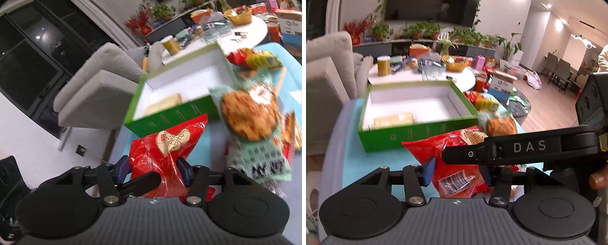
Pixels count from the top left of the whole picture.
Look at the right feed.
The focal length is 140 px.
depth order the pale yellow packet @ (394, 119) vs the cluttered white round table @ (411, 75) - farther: The cluttered white round table.
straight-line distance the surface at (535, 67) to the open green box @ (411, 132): 15.1 ft.
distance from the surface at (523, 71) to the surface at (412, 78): 8.5 ft.
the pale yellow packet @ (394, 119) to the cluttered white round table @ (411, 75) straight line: 2.0 ft.
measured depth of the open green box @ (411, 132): 0.9 ft.
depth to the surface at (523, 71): 8.4 ft.
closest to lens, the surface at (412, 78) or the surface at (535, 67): The surface at (412, 78).
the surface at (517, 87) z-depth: 7.4 ft.
